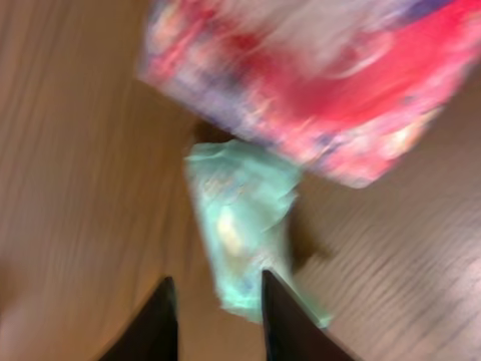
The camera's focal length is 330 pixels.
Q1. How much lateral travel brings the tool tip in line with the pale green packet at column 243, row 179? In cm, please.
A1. 1.8cm right.

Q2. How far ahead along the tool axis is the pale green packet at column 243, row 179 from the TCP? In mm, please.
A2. 90mm.

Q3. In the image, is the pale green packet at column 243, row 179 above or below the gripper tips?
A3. Above.

